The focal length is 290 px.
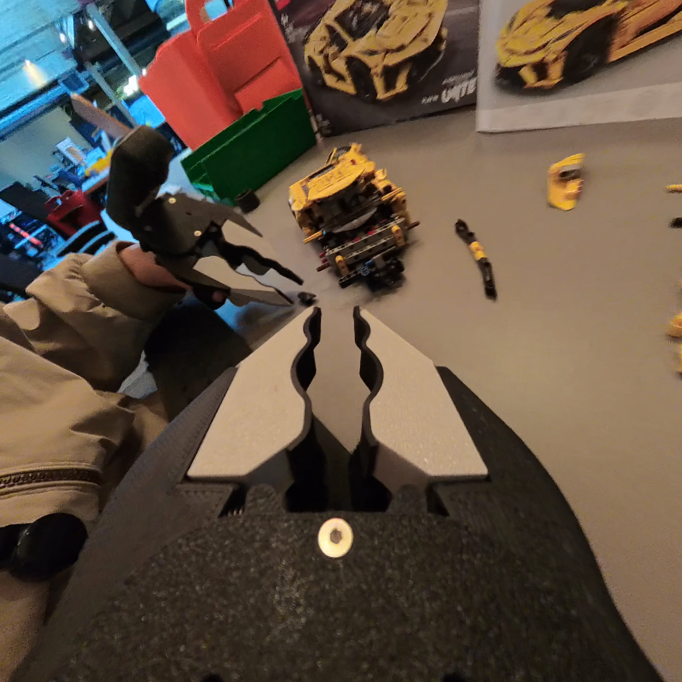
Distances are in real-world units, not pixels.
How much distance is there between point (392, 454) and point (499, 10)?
481 millimetres

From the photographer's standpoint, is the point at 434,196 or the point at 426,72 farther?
the point at 426,72

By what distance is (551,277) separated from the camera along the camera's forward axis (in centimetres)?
21.5

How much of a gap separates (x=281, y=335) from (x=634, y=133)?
0.395 metres

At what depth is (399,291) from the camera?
272 millimetres

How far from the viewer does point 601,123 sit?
0.986 ft

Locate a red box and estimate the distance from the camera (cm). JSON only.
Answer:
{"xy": [221, 70], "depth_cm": 68.6}

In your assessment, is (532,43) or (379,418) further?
(532,43)

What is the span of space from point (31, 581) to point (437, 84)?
2.349ft

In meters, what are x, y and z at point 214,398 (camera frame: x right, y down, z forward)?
(-0.037, 0.017, 0.083)

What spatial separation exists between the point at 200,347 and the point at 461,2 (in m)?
0.560

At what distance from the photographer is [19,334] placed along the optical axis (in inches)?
11.03

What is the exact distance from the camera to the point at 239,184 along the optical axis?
0.628m

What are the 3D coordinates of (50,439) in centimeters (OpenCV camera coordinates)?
(-21.7, 7.4, 21.4)

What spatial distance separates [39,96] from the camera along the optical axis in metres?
4.306

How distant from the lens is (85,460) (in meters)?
0.222

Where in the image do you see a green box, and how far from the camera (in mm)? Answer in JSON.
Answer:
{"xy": [254, 147], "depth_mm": 611}

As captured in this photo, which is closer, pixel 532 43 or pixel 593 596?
pixel 593 596

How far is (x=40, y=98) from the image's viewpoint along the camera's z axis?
169.93 inches
